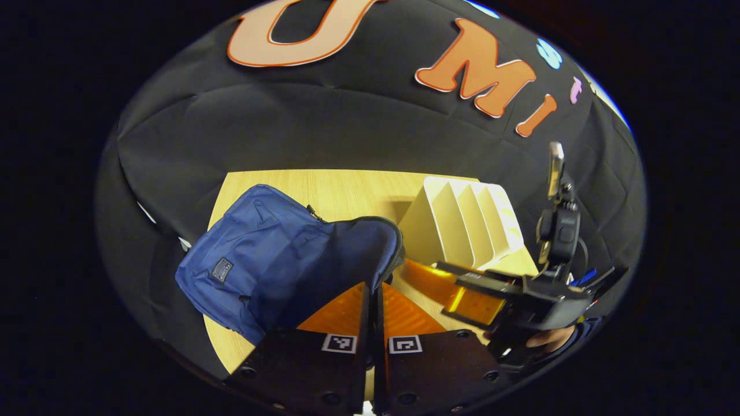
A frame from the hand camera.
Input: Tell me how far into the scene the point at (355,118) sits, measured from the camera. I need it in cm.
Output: About 41.9 centimeters.
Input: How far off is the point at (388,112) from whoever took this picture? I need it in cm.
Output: About 41.6 centimeters from the camera.
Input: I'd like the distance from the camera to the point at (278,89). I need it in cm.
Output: 28.9 centimeters from the camera.
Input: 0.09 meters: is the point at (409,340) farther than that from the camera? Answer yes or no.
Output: no
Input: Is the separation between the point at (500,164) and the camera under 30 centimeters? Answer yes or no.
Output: no
